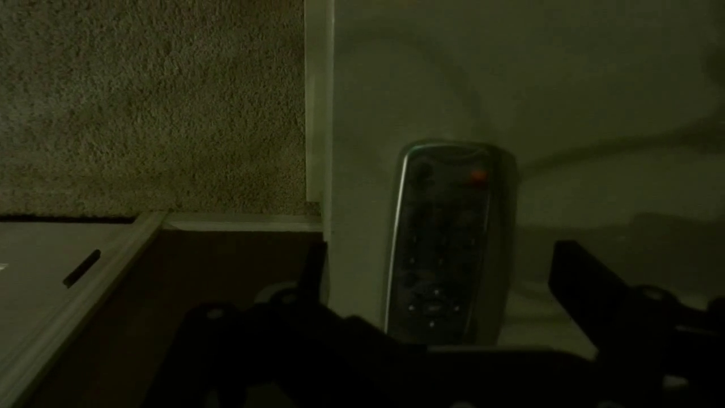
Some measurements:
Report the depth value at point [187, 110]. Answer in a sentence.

The estimated depth of point [187, 110] from the camera is 34.6 inches.

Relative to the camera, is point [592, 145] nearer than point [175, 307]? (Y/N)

Y.

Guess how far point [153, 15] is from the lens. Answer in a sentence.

The range from the camera to point [153, 15] is 31.8 inches.

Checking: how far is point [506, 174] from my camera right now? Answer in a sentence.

As far as I can tell, point [506, 174] is 8.2 inches from the camera.

